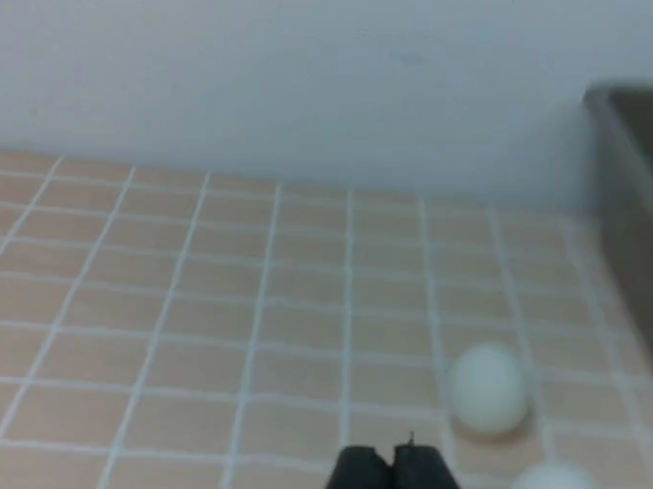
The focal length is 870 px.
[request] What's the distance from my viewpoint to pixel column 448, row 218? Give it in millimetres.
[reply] 567 millimeters
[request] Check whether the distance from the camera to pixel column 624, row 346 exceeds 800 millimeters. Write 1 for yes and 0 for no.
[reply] 0
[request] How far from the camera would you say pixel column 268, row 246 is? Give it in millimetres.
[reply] 516 millimeters
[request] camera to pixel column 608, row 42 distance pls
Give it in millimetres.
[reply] 541 millimeters
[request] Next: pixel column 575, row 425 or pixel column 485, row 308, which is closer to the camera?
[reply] Pixel column 575, row 425
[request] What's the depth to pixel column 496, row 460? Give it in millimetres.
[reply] 380 millimeters
